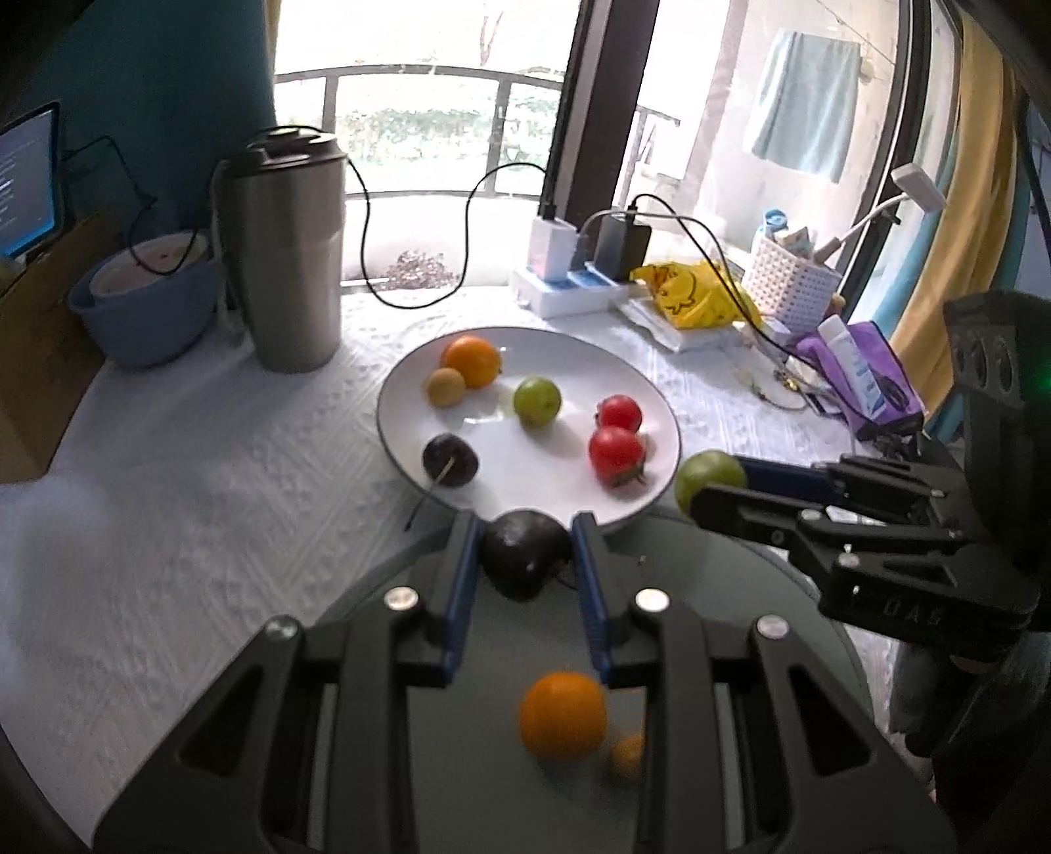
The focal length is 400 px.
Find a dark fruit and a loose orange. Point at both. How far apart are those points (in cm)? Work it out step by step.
Dark fruit: at (524, 554), depth ~ 10.7 cm
Loose orange: at (563, 717), depth ~ 10.9 cm
Difference in the image plane ~ 6.4 cm
Depth difference = 10.9 - 10.7 = 0.2 cm
Distance = sqrt(difference in the image plane**2 + depth difference**2) = sqrt(6.4**2 + 0.2**2) = 6.4 cm
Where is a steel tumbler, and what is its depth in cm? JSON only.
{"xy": [286, 250], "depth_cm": 19.8}
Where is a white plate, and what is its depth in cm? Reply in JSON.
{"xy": [653, 399], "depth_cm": 25.4}
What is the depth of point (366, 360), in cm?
28.3
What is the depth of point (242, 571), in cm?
15.0
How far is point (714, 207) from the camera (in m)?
1.774
